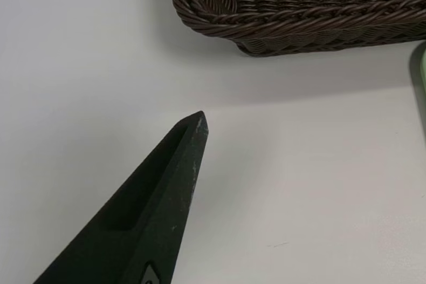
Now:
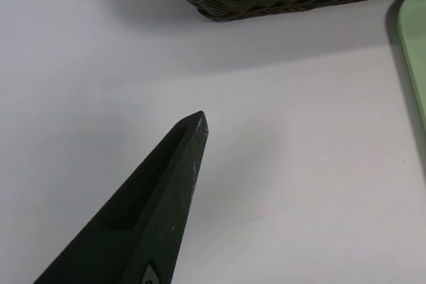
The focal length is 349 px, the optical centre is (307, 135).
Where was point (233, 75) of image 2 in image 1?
[267, 107]
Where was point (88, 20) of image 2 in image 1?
[137, 50]
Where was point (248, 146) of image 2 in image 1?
[278, 174]
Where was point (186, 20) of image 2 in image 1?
[226, 55]
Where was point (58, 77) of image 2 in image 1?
[107, 100]
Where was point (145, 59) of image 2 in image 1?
[187, 88]
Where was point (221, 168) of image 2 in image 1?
[252, 194]
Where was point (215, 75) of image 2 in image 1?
[250, 107]
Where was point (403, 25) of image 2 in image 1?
out of view
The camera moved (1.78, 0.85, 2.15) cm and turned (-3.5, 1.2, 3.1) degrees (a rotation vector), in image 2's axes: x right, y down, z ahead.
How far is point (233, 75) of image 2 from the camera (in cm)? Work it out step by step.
In image 1: (267, 107)
Lens distortion: small
Corrected for the turn = (267, 107) rotated by (3.5, -1.2, -3.1) degrees = (257, 88)
Shift in x = 257 - 233 = 24 px
Pixels from centre = 257 - 307 = -50 px
Depth = (focal length · move right - pixels from centre · move ahead) / shift = (349 · 1.78 - (-50) · 2.15) / 24 = (621.22 - (-107.5)) / 24 = 728.72 / 24 = 30.4 cm
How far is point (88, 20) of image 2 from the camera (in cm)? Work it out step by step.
In image 1: (137, 50)
Lens distortion: small
Corrected for the turn = (137, 50) rotated by (3.5, -1.2, -3.1) degrees = (120, 36)
Shift in x = 120 - 88 = 32 px
Pixels from centre = 120 - 307 = -187 px
Depth = (focal length · move right - pixels from centre · move ahead) / shift = (349 · 1.78 - (-187) · 2.15) / 32 = (621.22 - (-402.05)) / 32 = 1023.27 / 32 = 32.0 cm
